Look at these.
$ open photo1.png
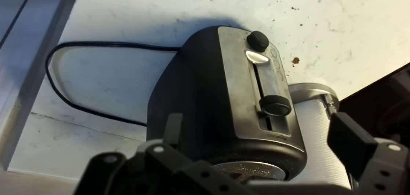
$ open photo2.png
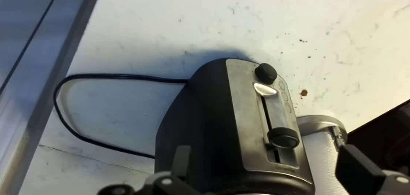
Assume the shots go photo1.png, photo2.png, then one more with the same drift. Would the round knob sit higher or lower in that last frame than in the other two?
lower

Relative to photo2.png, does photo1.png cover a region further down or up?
down

